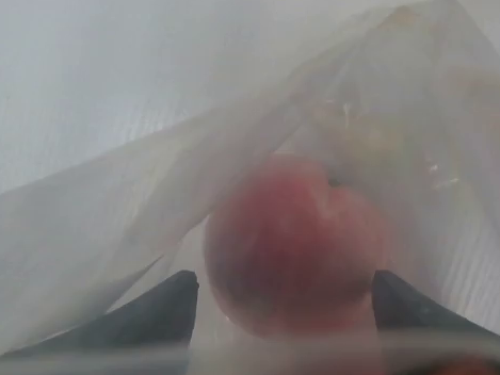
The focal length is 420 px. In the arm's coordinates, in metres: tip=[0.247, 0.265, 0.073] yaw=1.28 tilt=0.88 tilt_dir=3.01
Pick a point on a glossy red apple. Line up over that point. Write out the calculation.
Glossy red apple: pixel (331, 245)
Where the gripper would land: (300, 266)
Offset right in the image ≈ 0.014 m
Offset up in the image ≈ 0.009 m
Image right, in the arm's axes = (cos(yaw), sin(yaw)) = (cos(1.28), sin(1.28)) = (0.287, 0.958)
Image up, in the arm's axes = (-sin(yaw), cos(yaw)) = (-0.958, 0.287)
Move = offset right × image right + offset up × image up = 0.014 × (0.287, 0.958) + 0.009 × (-0.958, 0.287) = (-0.005, 0.016) m
Target = tip + move = (0.247, 0.265) + (-0.005, 0.016) = (0.242, 0.281) m
Length of the move = √((-0.005)² + 0.016²) = 0.017 m
Already lined up (within 0.02 m)? 0.017 < 0.02, so yes
